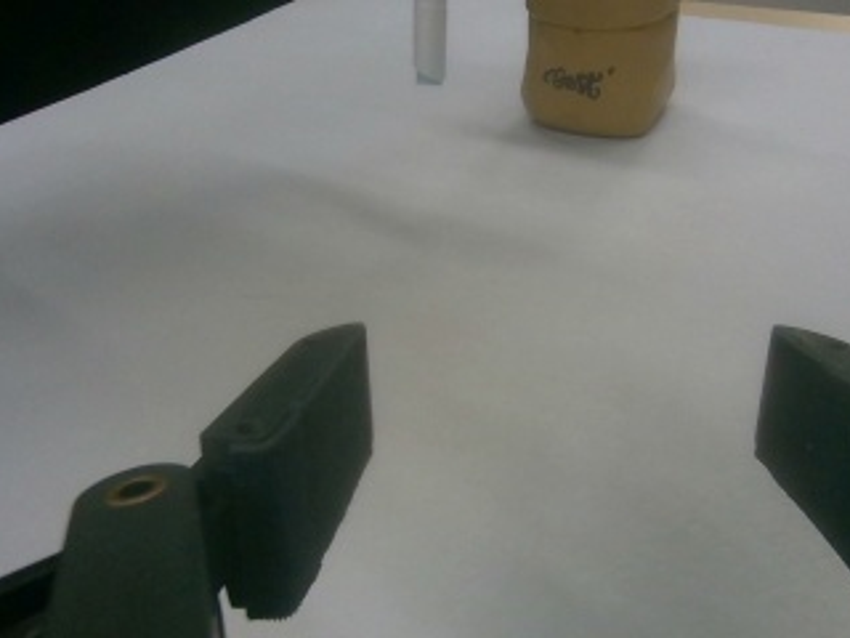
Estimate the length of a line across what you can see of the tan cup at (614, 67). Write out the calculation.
Physical span: about 7.5 cm
Edge pixels: (527, 67), (673, 67)
Span in pixels = 673 - 527 = 146 px
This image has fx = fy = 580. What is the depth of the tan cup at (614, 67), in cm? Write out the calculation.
Depth = focal length * physical span / span in pixels = 580 * 7.5 / 146 = 29.8 cm
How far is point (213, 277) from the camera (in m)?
0.26
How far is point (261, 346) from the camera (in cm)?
22.7
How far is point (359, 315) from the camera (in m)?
0.23
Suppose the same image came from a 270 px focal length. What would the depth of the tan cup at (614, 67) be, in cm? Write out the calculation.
Depth = focal length * physical span / span in pixels = 270 * 7.5 / 146 = 13.9 cm
